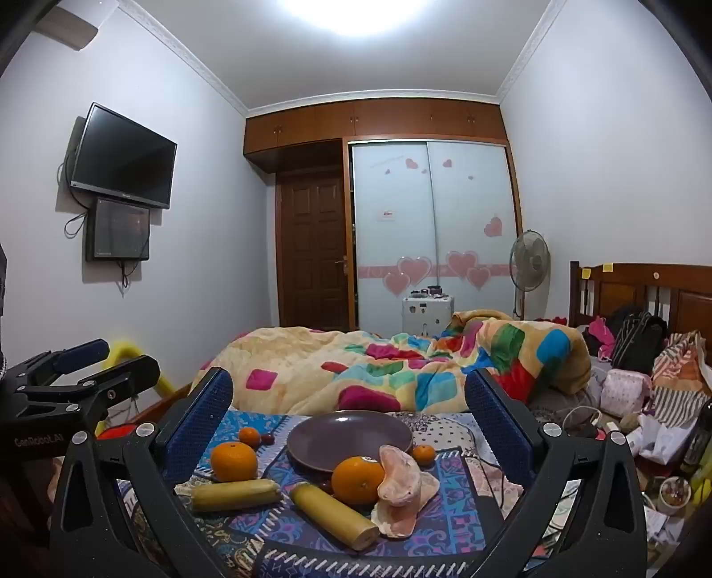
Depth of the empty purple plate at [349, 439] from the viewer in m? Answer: 0.41 meters
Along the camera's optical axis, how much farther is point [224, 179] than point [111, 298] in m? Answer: 1.09 meters
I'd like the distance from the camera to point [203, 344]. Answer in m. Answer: 1.80 meters
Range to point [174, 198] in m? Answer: 1.46 meters
